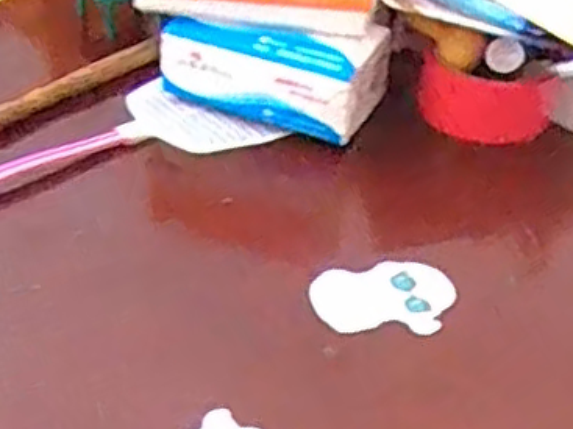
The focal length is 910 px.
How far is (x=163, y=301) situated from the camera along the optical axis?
506mm

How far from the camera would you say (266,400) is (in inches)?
17.90

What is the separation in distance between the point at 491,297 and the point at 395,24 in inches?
10.73

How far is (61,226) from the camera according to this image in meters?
0.551

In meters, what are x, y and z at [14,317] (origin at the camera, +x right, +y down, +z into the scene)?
(-0.149, 0.057, 0.486)

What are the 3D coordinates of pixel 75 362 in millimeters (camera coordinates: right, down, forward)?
(-109, 77, 463)

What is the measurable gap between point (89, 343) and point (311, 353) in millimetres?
117

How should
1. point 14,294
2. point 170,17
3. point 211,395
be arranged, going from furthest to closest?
point 170,17 > point 14,294 > point 211,395

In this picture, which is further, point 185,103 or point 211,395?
point 185,103

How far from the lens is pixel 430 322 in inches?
20.08

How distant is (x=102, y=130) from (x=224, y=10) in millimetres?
118

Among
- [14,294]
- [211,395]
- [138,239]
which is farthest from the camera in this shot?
[138,239]

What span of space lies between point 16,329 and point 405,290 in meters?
0.219

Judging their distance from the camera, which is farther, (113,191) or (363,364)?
(113,191)

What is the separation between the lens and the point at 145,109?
0.651m

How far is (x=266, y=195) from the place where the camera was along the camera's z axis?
650 millimetres

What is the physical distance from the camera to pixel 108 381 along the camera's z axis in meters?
0.452

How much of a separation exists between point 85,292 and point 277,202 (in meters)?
0.191

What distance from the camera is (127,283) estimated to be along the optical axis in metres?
0.514

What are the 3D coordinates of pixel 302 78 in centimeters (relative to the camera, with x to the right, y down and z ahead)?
(1.0, -9.0, 60.4)

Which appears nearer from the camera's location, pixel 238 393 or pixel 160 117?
pixel 238 393

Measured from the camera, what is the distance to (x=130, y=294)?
0.506m

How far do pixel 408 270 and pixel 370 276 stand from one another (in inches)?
0.89
